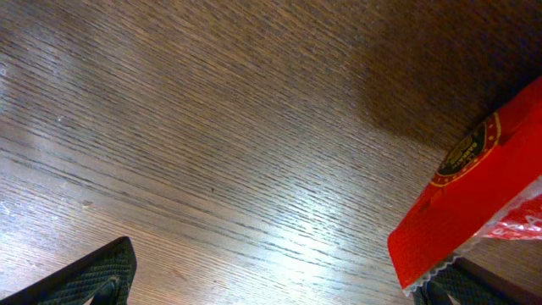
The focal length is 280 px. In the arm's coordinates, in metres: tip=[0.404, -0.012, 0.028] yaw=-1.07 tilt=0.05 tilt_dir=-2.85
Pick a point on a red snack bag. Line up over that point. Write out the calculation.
Red snack bag: at (478, 202)
Going straight down, the gripper lands at: (270, 187)
Gap right in the image: about 0.055 m
Gap up in the image: about 0.030 m (as if seen from straight overhead; perspective puts the point's pixel below the landing spot)
Image right, in the arm's axes = (cos(yaw), sin(yaw)) = (cos(-1.07), sin(-1.07)) = (0.480, -0.877)
Image up, in the arm's axes = (-sin(yaw), cos(yaw)) = (0.877, 0.480)
Move = gap right * image right + gap up * image up = 0.055 * (0.480, -0.877) + 0.030 * (0.877, 0.480) = (0.053, -0.034) m
Goal = tip + move = (0.404, -0.012) + (0.053, -0.034) = (0.457, -0.046) m
Distance to move = sqrt(0.053^2 + (-0.034)^2) = 0.063 m
Lined up before the move (within 0.02 m)? 0.063 >= 0.02, so no
